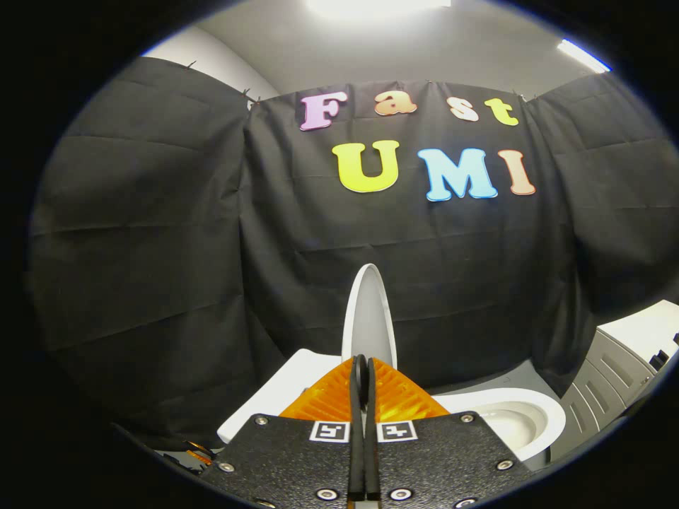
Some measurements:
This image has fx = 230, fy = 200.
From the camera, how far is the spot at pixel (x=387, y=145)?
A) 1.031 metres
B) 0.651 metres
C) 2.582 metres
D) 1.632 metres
A
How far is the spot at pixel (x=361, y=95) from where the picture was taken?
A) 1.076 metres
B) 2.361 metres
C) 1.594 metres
A
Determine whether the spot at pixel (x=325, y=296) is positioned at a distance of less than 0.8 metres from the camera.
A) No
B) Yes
A
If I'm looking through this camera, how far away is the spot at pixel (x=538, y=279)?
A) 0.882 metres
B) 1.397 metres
A
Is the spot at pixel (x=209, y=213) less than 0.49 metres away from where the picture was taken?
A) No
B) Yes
A
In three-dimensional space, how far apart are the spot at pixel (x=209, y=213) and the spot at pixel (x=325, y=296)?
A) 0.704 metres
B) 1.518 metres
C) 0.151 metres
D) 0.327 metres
A
